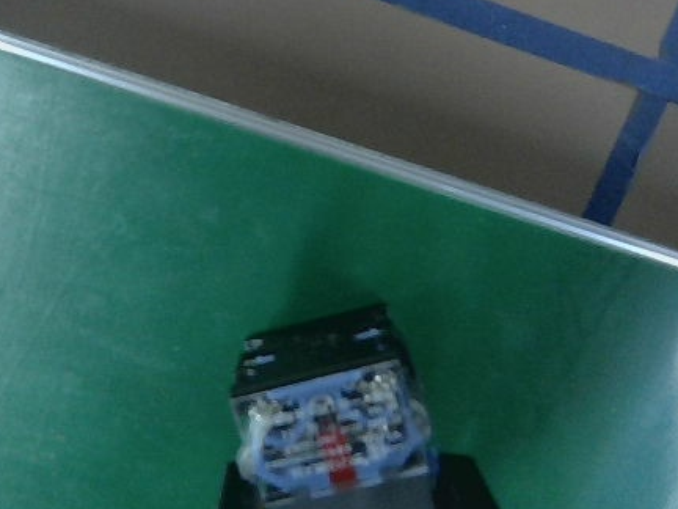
the surface at (109,354) depth: 15.8 cm
real distance the surface at (109,443) to the surface at (255,154): 7.4 cm
Euclidean the surface at (465,352)–the surface at (16,355): 9.9 cm
